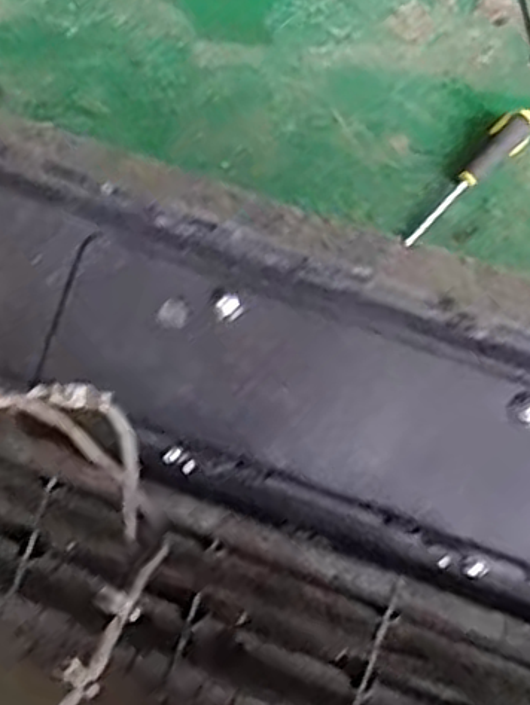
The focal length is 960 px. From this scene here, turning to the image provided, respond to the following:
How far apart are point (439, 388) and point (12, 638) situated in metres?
0.350

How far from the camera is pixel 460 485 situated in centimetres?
69.7

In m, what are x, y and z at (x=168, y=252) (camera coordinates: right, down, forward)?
(-0.072, -0.075, 0.710)

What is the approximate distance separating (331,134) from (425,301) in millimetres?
376

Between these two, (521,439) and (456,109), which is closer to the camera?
(521,439)

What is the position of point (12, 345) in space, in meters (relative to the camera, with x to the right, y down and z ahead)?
(-0.190, -0.005, 0.717)

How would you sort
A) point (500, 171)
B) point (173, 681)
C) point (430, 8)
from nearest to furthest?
point (173, 681), point (500, 171), point (430, 8)

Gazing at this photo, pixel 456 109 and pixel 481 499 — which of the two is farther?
pixel 456 109

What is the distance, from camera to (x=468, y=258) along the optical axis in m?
0.929

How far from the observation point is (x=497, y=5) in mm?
1088

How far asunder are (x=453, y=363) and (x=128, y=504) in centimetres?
25.1

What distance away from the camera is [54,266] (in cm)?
71.2

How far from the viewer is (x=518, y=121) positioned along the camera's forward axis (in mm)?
972

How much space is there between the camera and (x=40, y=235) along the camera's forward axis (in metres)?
0.707

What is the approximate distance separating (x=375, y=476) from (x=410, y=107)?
0.462 meters

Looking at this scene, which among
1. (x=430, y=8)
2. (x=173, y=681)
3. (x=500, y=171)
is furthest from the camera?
(x=430, y=8)

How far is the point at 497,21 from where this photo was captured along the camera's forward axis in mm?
1076

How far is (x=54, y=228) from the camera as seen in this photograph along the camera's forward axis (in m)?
0.706

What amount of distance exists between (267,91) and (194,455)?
464 millimetres

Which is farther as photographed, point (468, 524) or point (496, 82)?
point (496, 82)

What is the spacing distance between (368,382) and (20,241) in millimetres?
279

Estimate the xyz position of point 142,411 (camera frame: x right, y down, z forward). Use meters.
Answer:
(-0.091, 0.043, 0.709)

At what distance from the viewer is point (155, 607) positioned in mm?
749
